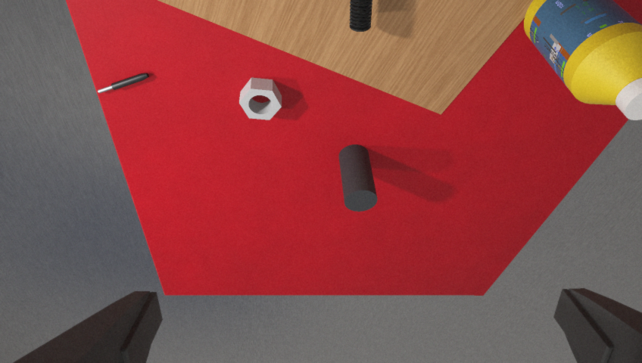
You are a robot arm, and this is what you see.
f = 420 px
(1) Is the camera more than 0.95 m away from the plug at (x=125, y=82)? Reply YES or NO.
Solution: NO.
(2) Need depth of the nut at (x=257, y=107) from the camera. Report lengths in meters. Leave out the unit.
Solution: 0.458
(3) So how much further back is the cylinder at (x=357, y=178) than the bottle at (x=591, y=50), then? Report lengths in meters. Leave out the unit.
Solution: 0.156
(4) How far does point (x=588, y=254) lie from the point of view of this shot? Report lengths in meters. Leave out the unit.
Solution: 2.225
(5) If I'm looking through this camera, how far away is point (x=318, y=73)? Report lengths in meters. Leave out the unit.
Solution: 0.441
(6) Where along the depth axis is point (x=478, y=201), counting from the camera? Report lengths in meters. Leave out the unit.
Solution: 0.617
